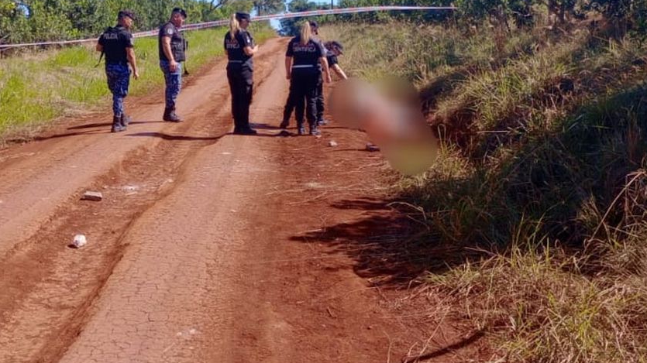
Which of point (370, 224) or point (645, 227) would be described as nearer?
point (645, 227)

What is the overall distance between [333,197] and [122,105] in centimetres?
483

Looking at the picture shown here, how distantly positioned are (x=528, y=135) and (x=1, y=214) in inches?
191

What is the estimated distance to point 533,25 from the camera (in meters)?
15.5

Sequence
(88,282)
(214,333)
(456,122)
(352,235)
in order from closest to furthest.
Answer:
(214,333)
(88,282)
(352,235)
(456,122)

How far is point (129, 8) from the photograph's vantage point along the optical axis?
32.3 meters

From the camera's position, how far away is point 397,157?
9.26 meters

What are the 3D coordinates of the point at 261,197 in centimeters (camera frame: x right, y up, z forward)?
(-61, -16, 777)

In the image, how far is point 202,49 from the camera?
101 feet

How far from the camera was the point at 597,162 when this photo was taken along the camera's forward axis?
6163mm

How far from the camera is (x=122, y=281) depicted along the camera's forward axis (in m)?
5.37

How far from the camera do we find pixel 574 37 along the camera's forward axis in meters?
11.5

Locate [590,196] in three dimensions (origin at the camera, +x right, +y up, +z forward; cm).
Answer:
(190, -11, 565)

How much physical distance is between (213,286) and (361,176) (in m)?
3.76

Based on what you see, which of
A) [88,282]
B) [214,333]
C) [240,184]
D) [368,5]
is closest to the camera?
[214,333]

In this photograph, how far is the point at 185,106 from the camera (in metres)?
14.9

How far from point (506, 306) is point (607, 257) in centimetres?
76

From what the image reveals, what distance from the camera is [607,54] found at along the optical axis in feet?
30.6

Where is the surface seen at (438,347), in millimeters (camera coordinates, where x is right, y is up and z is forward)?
(641, -928, 4489)

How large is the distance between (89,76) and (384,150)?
10029mm

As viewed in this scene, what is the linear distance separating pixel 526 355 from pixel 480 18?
1574 cm

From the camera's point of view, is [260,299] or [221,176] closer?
[260,299]
